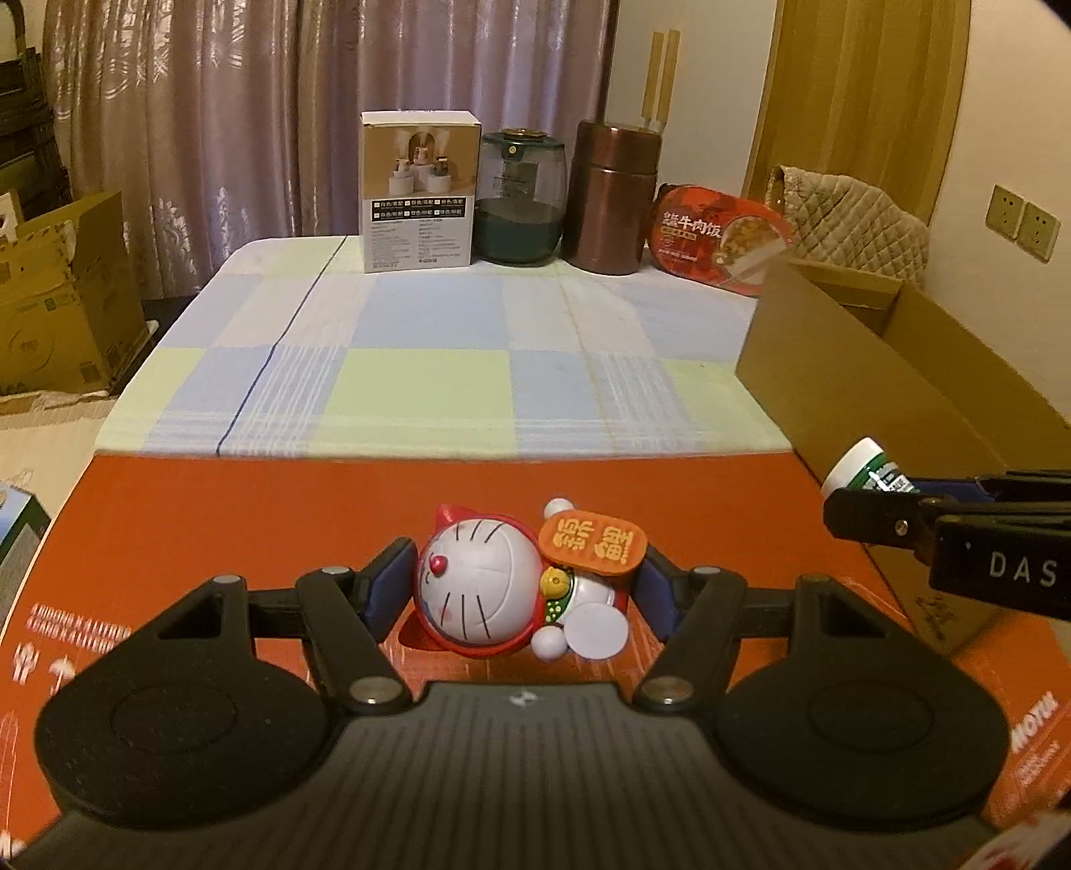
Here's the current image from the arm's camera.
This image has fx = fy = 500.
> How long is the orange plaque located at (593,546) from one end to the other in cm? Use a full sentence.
The maximum extent of the orange plaque located at (593,546) is roughly 2.9 cm.
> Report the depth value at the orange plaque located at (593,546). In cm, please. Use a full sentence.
The orange plaque located at (593,546) appears at a camera distance of 13.0 cm.
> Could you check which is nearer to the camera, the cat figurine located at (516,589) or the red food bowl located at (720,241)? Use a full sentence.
Depth-wise, of the cat figurine located at (516,589) and the red food bowl located at (720,241), the nearer is the cat figurine.
